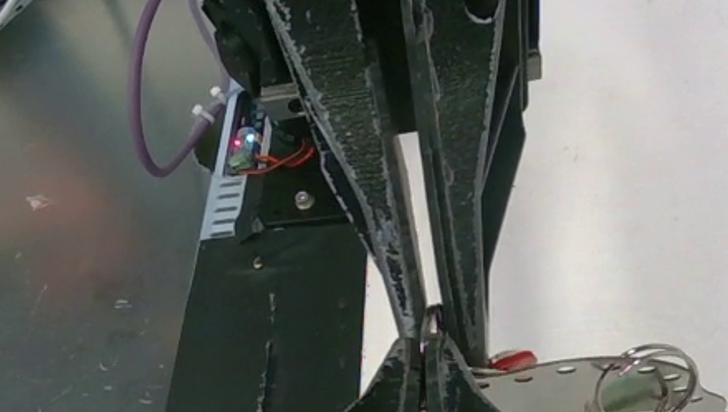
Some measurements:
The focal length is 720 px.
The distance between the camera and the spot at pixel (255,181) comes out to 54.8 cm.
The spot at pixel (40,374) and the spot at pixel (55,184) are 17.3 cm apart.
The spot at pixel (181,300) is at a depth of 50.5 cm.
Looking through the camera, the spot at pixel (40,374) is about 50.0 cm away.
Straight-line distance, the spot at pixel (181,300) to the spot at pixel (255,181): 10.5 cm.
